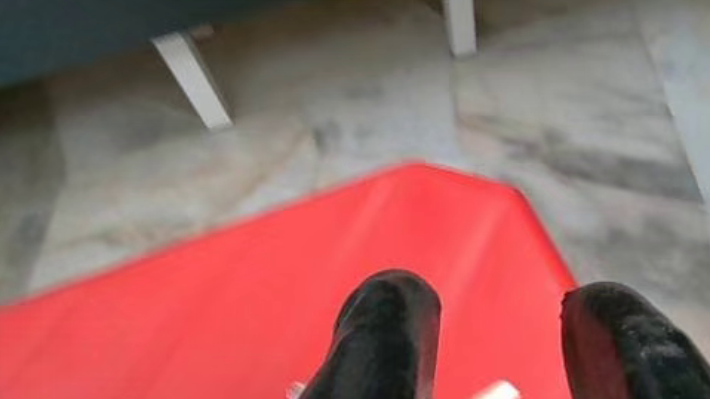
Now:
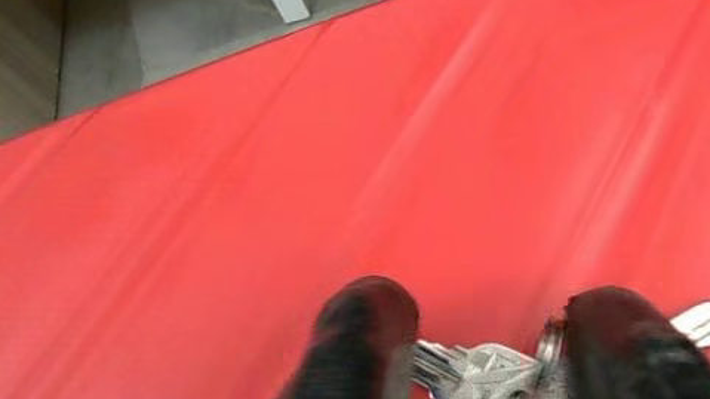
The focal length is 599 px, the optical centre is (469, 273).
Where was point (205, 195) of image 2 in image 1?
[210, 331]
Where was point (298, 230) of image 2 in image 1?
[273, 353]
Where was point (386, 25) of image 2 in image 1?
[322, 216]
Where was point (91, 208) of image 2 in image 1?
[130, 342]
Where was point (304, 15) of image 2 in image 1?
[225, 121]
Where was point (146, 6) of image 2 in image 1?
[69, 110]
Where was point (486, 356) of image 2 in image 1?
out of view
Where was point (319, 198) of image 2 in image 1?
[285, 332]
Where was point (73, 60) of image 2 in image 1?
out of view
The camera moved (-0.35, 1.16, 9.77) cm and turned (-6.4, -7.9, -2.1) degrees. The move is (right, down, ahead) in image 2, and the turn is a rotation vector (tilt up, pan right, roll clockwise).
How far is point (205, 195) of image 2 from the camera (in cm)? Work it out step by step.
Match in image 1: (210, 331)
Lens distortion: small
With the camera's turn undone = (210, 331) rotated by (6.4, 7.9, 2.1) degrees = (303, 255)
Shift in x = 303 − 205 = 98 px
Pixels from centre = 303 − 469 = -166 px
Depth = (focal length × move right − pixels from centre × move ahead) ÷ shift = (599 × (-0.35) − (-166) × 9.77) ÷ 98 = (-209.65 − (-1621.82)) ÷ 98 = 1412.17 ÷ 98 = 14.4 cm
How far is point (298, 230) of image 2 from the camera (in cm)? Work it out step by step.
Match in image 1: (273, 353)
Lens distortion: small
With the camera's turn undone = (273, 353) rotated by (6.4, 7.9, 2.1) degrees = (361, 279)
Shift in x = 361 − 298 = 63 px
Pixels from centre = 361 − 469 = -108 px
Depth = (focal length × move right − pixels from centre × move ahead) ÷ shift = (599 × (-0.35) − (-108) × 9.77) ÷ 63 = (-209.65 − (-1055.16)) ÷ 63 = 845.51 ÷ 63 = 13.4 cm
